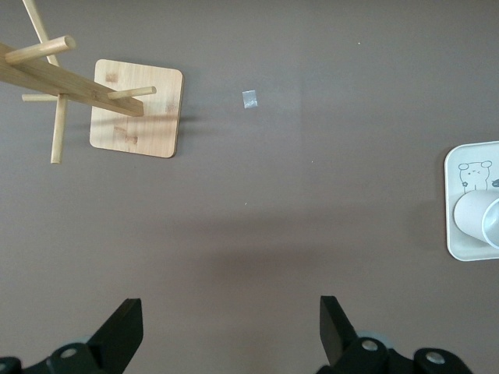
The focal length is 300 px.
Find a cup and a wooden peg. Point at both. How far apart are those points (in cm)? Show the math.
Cup: pixel (477, 209), depth ≈ 52.3 cm
Wooden peg: pixel (65, 43), depth ≈ 22.3 cm
Gap in the image plane ≈ 55.3 cm
Depth gap = 52.3 - 22.3 = 30.0 cm
Total distance = sqrt(gap in the image plane^2 + depth gap^2) = sqrt(55.3^2 + 30.0^2) = 62.9 cm
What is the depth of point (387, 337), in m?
0.59
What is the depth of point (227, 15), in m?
0.53
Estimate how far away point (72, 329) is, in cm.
61.6
